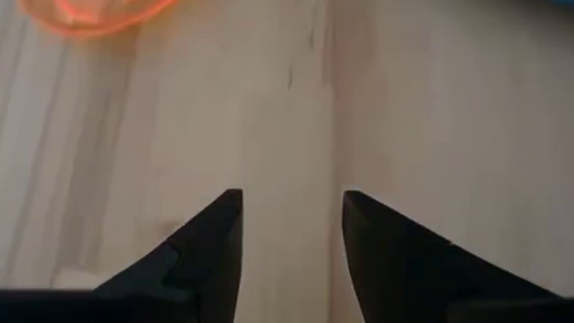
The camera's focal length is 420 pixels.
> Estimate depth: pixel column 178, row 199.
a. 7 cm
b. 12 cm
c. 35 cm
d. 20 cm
d
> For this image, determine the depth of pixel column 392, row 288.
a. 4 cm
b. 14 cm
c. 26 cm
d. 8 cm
d
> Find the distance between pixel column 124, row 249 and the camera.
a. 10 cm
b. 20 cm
b
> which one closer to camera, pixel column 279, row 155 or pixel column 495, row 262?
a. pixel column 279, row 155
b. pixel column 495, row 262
b
